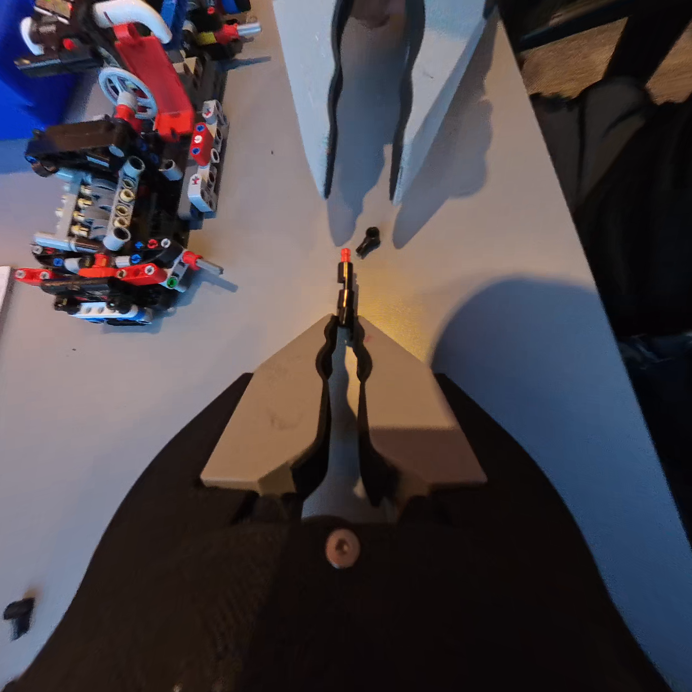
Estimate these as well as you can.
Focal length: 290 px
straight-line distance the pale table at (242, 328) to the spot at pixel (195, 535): 122 mm.
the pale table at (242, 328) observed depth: 165 mm.
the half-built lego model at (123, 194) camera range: 148 mm.
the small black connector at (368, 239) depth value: 156 mm.
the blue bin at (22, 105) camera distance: 192 mm.
